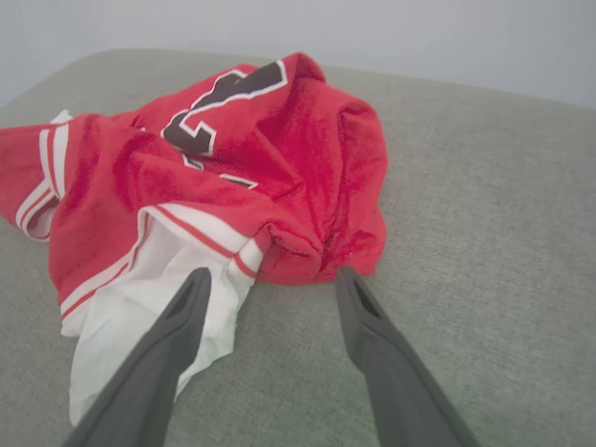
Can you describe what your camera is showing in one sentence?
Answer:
A crumpled red garment with white trim and dark, white-edged markings lies on a grey-green surface, with two dark gripper fingers reaching in from the bottom.
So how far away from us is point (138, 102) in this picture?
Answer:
328 millimeters.
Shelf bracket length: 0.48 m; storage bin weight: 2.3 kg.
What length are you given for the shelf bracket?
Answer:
The shelf bracket is 0.48 m long.
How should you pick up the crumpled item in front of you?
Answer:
Pinch a fold and lift gently
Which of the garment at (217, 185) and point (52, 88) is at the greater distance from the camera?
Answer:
Point (52, 88).
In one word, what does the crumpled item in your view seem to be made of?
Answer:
Fabric
